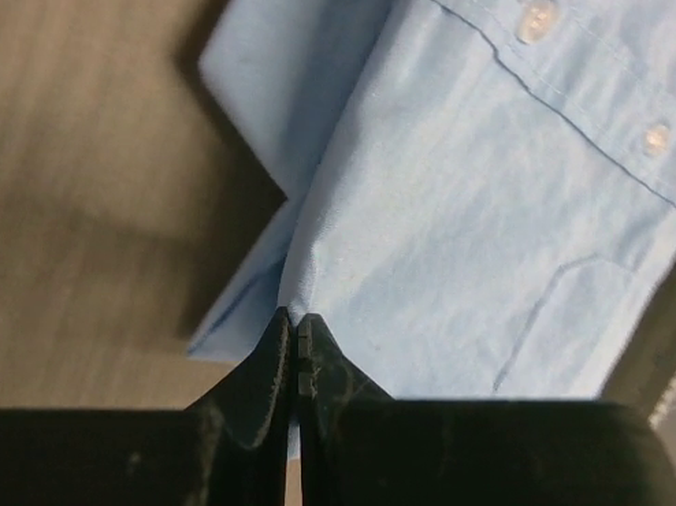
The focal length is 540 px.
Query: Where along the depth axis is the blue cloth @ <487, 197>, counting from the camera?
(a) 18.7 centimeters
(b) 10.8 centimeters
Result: (a)
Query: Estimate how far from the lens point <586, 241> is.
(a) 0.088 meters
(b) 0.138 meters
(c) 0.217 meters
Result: (c)
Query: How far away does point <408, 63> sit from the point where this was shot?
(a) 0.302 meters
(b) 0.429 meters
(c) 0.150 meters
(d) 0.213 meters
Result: (c)
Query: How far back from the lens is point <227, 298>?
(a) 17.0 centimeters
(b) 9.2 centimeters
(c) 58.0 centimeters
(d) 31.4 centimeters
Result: (a)
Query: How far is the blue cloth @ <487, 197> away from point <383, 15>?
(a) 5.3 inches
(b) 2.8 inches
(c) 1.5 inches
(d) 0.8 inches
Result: (b)
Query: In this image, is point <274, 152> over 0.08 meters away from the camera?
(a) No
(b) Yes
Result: (b)
